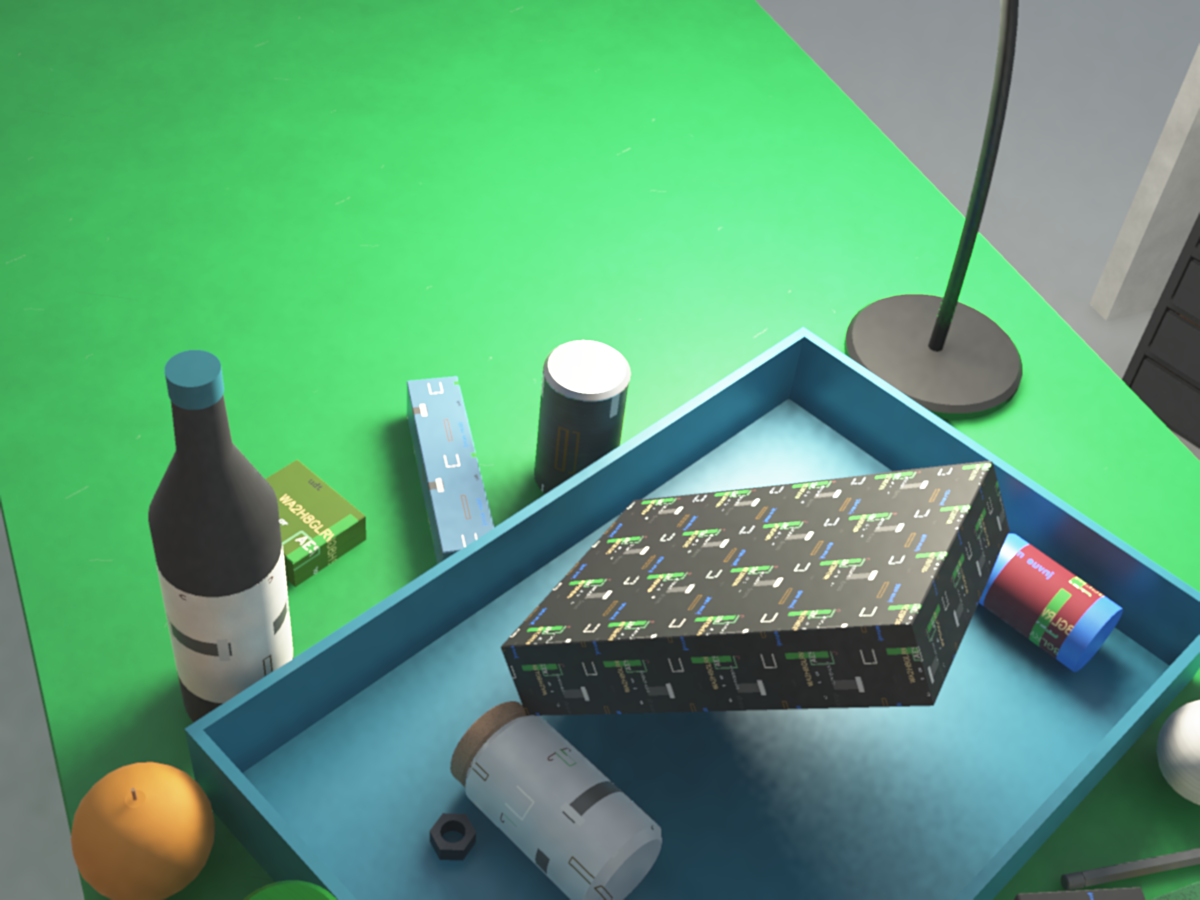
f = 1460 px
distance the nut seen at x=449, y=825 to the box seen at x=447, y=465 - 29.5 cm
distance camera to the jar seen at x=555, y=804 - 89.1 cm
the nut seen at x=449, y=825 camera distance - 94.0 cm
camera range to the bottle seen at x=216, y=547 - 85.0 cm
